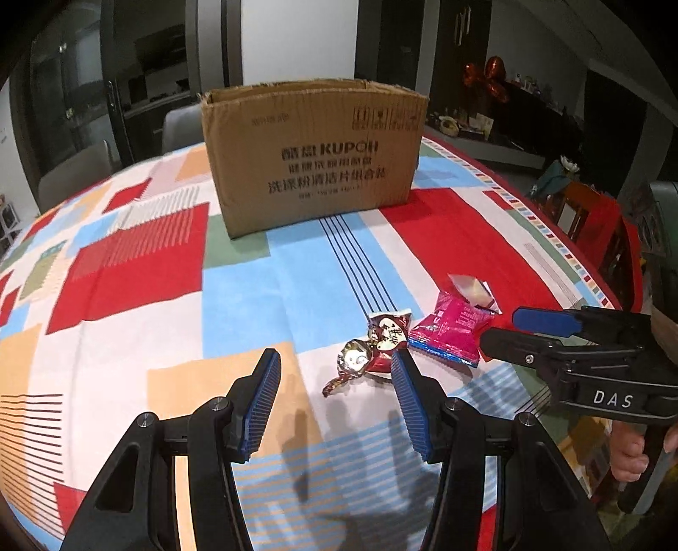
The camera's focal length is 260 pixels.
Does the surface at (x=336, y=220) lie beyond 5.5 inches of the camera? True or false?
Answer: true
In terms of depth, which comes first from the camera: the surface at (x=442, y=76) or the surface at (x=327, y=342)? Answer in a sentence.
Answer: The surface at (x=327, y=342) is closer to the camera.
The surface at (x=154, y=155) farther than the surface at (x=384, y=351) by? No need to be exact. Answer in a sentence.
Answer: My estimate is 89 inches.
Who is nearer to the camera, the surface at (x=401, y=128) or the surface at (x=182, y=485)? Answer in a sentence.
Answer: That would be the surface at (x=182, y=485).
